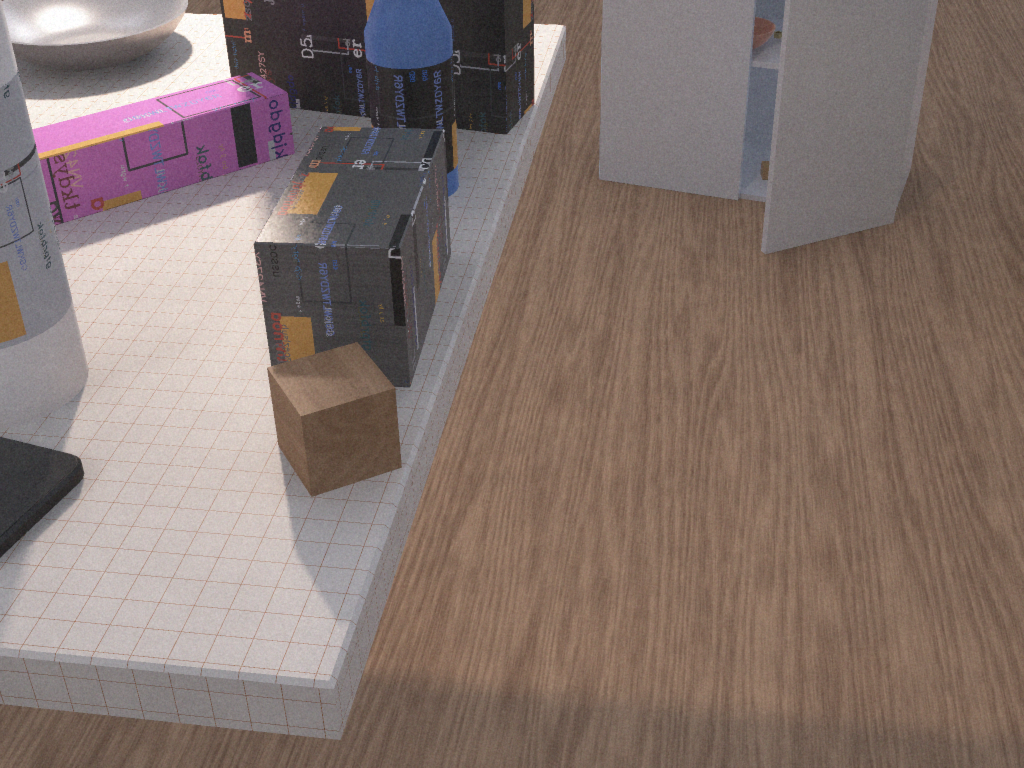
farther from lens, the bowl near <89, 27> or the box near <162, 144>: The bowl
the cube near <335, 418> observed depth: 53.0 centimetres
point <310, 295> depth from viewpoint: 58.8 centimetres
